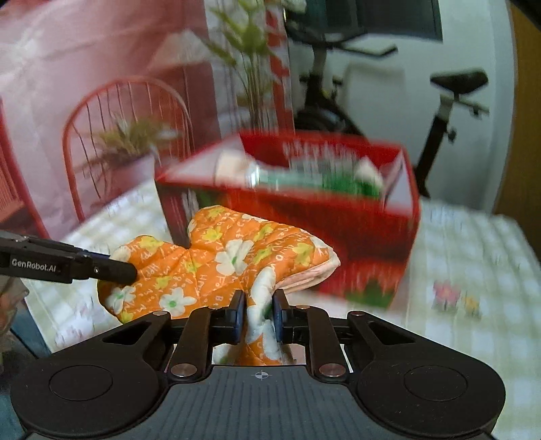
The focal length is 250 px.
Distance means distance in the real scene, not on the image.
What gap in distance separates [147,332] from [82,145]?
68.3 cm

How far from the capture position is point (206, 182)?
0.27m

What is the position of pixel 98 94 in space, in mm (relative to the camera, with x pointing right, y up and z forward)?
(-426, 379, 492)

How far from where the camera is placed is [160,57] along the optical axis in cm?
56.5

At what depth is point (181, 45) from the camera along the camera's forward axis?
58.8 centimetres

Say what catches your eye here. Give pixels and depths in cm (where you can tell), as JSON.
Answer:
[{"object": "mitt", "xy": [230, 257], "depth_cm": 17.3}, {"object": "box", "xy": [355, 230], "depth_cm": 21.5}, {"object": "exercise bike", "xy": [453, 102], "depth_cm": 60.5}, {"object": "tablecloth", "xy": [473, 271], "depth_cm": 27.0}, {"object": "red wire chair", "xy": [150, 81]}]

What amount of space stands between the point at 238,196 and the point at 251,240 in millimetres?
93

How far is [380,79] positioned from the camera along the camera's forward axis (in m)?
0.98

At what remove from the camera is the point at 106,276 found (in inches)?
6.59

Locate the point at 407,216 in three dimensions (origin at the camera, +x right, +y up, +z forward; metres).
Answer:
(0.123, 0.017, 0.184)

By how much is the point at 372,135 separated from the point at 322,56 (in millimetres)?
497

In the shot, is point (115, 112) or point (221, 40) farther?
point (221, 40)

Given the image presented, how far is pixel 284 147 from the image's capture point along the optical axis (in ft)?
1.43

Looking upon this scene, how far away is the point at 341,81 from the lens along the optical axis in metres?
0.91

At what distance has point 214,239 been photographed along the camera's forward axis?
0.18m

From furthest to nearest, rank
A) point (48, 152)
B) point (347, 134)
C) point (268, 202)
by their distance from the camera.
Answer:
point (347, 134), point (48, 152), point (268, 202)

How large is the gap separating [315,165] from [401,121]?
37.99 inches

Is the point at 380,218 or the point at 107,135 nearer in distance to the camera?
the point at 380,218
